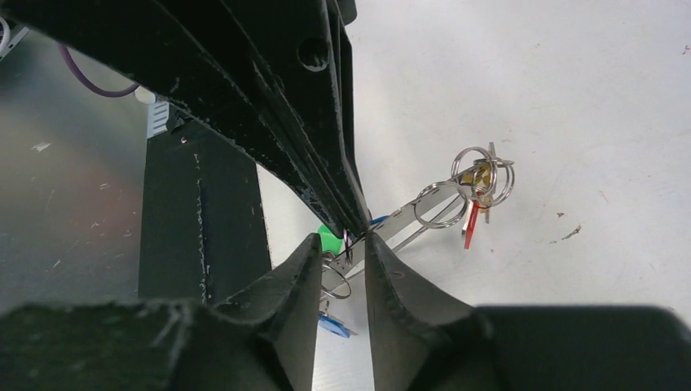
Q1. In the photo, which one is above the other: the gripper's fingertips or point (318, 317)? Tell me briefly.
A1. The gripper's fingertips appear above point (318, 317) in the photo.

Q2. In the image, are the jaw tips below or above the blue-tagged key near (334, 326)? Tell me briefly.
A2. In the image, the jaw tips are above the blue-tagged key near (334, 326).

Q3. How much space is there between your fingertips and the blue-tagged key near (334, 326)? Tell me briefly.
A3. From the fingertips, the distance to the blue-tagged key near (334, 326) comes to 5.2 inches.

